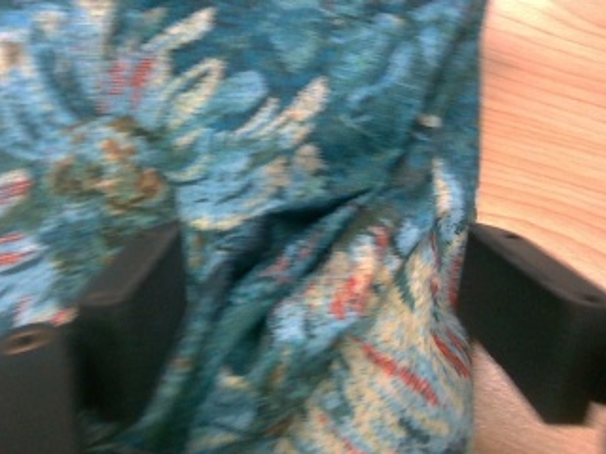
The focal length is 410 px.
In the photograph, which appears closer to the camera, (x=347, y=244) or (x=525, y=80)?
(x=347, y=244)

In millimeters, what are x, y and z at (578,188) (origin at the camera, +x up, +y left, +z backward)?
(11, -79, -120)

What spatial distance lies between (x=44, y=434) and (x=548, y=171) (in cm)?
13.3

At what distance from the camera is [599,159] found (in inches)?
4.89

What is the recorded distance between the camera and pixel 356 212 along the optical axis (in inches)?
3.81

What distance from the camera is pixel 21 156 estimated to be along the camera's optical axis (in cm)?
10.6

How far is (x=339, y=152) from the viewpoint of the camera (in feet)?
0.330

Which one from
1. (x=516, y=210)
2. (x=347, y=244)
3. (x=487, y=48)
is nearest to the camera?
(x=347, y=244)

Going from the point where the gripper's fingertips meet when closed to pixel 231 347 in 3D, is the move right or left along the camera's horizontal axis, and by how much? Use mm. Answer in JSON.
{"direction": "left", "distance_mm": 19}

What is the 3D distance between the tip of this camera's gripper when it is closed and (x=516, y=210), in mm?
57

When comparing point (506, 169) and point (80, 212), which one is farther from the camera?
point (506, 169)

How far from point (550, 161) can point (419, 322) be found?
7.2 centimetres

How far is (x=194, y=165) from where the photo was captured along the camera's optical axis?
103 mm

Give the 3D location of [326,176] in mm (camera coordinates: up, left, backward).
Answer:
(12, -6, -99)

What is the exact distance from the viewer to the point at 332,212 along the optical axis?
3.84 inches

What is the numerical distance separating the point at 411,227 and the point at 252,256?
37mm

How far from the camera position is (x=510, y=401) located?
9.6cm

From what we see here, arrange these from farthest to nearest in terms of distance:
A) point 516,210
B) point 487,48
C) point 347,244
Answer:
point 487,48 → point 516,210 → point 347,244

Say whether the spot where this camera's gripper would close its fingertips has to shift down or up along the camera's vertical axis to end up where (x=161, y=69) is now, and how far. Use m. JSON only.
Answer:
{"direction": "up", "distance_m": 0.053}

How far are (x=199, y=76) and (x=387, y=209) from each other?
66 millimetres

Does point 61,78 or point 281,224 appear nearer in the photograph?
point 281,224

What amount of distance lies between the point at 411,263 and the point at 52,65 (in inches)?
4.73

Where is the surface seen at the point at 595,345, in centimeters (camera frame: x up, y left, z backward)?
(-1.8, -4.4, -6.3)

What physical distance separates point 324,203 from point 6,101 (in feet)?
0.321

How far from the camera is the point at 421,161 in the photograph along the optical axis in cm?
10.1

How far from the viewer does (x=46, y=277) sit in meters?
0.093

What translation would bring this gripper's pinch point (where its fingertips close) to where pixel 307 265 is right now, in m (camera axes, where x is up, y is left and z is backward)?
(-0.002, 0.003, 0.019)
